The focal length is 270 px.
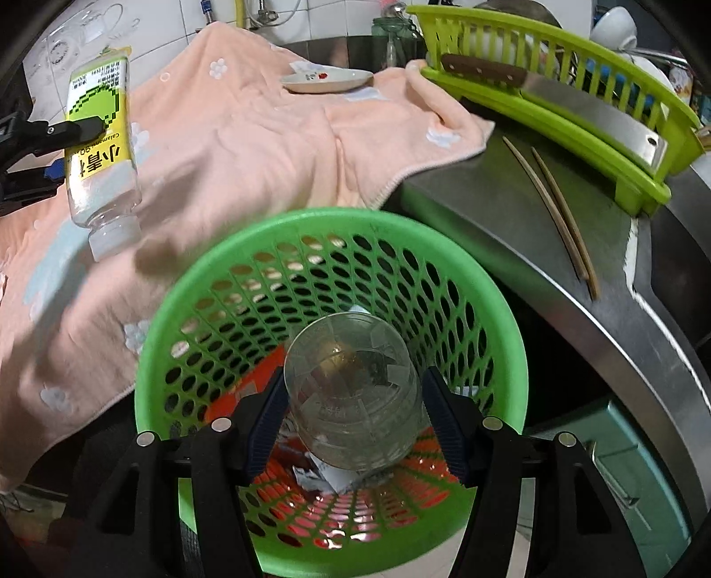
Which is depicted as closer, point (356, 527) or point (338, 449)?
point (338, 449)

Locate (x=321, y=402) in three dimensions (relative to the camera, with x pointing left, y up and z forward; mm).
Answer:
(16, -48, 123)

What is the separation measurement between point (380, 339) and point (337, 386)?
0.110ft

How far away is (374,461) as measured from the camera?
108 millimetres

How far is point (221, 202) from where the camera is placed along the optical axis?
19.4cm

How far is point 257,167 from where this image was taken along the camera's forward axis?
21.4 cm

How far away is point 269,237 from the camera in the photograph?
225mm

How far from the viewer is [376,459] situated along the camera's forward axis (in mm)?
108

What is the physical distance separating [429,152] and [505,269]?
4.92 inches

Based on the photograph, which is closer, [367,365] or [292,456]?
[367,365]

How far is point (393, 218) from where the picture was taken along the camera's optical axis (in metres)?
0.214

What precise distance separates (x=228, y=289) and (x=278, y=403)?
0.532 feet

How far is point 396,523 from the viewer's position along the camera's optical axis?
120 mm

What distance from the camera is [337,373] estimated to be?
13.2cm

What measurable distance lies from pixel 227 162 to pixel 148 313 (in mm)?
165

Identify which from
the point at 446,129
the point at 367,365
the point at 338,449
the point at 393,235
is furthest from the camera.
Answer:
the point at 446,129

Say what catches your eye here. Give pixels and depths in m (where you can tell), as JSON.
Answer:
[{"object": "lime dish rack", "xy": [569, 111]}, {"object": "small white dish", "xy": [327, 81]}, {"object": "green basket", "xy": [498, 325], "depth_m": 0.159}, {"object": "clear plastic bottle", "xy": [353, 394]}]

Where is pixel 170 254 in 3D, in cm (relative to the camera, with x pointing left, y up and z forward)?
(14.7, 3.8, 18.0)
